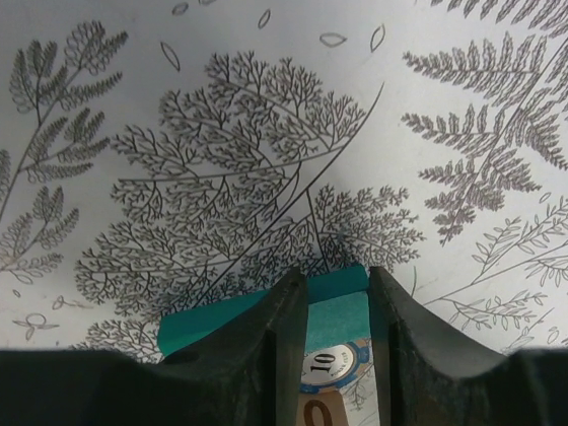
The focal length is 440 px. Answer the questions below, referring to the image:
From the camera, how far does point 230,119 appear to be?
0.13 meters

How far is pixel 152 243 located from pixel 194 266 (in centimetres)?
1.5

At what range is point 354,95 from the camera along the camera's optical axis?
0.12m

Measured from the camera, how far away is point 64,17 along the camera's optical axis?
0.363 feet

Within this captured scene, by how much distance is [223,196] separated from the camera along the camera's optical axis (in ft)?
0.46

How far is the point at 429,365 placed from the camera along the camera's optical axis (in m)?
0.06

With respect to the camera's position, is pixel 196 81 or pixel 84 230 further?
pixel 84 230

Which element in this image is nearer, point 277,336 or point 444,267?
point 277,336

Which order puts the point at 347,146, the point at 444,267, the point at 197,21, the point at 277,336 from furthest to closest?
the point at 444,267 → the point at 347,146 → the point at 197,21 → the point at 277,336

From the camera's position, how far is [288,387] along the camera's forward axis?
0.336ft

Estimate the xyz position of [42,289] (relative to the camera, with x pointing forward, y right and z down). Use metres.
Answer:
(0.151, -0.077, 0.025)

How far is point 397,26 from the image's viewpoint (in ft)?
0.38

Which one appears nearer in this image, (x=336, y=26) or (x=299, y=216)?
(x=336, y=26)

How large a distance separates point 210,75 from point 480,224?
106 mm

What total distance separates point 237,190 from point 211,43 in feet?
0.14

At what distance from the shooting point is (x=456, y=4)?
11.4 cm

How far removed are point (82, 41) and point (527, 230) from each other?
15.6 cm

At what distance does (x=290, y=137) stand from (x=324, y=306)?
0.06 metres

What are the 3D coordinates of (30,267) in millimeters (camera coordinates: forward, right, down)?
(147, -78, 17)

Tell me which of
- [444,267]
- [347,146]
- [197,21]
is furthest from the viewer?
[444,267]

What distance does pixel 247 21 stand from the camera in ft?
0.37

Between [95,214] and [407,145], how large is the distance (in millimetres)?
97

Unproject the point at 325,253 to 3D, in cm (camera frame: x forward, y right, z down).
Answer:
(15.5, 1.5, 1.4)
